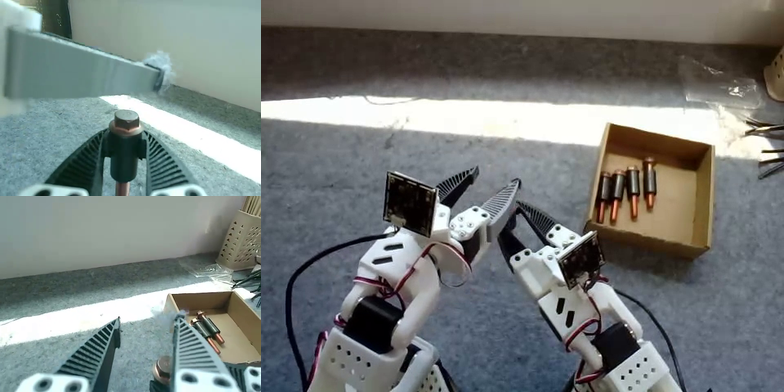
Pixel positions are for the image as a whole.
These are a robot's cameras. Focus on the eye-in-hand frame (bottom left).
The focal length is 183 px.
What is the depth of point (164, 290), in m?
0.45
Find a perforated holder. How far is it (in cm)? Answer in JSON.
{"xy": [242, 237], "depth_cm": 49.7}
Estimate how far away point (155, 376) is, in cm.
13.1
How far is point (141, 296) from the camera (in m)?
0.42
